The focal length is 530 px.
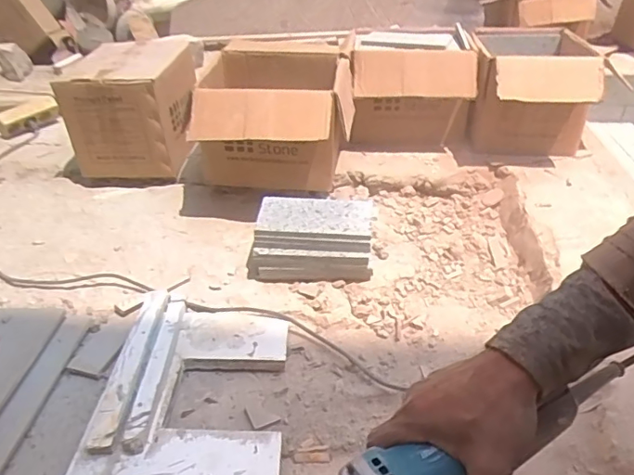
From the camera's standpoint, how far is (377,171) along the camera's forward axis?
120.1 cm

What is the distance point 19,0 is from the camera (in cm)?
175.8

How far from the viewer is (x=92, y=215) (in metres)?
1.10

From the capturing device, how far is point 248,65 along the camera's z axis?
1.14m

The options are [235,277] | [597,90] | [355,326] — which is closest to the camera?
[355,326]

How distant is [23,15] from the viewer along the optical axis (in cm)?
188.4

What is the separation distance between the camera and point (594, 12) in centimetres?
198.2

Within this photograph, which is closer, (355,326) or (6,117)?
(355,326)

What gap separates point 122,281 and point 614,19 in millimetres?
2054

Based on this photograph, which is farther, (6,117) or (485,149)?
(6,117)

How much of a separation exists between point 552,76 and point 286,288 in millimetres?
692

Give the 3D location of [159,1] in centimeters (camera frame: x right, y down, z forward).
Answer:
(-63.7, -95.3, 212.9)

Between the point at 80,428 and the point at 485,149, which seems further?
the point at 485,149

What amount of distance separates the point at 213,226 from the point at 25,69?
1197 millimetres

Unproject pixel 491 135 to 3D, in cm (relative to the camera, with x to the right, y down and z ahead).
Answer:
(38.6, -22.5, 117.7)

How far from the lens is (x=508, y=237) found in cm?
104.2

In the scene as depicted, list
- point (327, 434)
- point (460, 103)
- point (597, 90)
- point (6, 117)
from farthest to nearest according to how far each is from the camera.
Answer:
point (6, 117)
point (460, 103)
point (597, 90)
point (327, 434)

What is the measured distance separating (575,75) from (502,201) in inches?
11.23

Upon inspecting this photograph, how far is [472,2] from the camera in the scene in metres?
2.35

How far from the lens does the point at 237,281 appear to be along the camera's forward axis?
94.4 centimetres

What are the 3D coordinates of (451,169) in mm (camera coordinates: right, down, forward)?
(301, -153, 1187)

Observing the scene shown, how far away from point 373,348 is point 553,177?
1.957ft

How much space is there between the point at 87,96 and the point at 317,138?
471 mm
